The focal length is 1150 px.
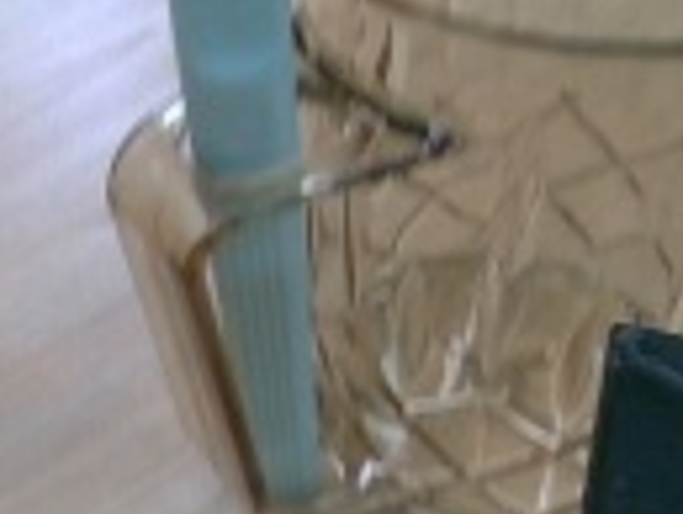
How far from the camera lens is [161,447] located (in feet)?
0.69

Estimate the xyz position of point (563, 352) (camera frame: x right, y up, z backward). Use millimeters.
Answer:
(29, -13, -165)

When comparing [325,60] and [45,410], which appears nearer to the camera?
[325,60]

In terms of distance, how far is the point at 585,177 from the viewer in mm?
139

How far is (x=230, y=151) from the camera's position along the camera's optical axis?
128mm

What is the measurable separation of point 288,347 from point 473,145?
0.04 meters

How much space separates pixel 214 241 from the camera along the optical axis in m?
0.13

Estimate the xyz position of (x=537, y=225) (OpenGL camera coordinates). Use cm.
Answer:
(2.2, 0.4, -14.6)

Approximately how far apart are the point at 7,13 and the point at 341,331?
0.624 ft

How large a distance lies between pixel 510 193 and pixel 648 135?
0.63 inches

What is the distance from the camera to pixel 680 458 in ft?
0.31

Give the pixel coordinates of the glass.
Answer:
[563,151]

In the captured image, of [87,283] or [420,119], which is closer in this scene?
[420,119]

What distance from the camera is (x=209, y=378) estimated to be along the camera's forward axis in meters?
0.15

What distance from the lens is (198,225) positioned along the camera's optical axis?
0.13 metres

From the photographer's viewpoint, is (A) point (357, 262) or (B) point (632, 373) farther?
(A) point (357, 262)

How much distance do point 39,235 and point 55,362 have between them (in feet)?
0.13

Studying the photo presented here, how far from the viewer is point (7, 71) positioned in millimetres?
296
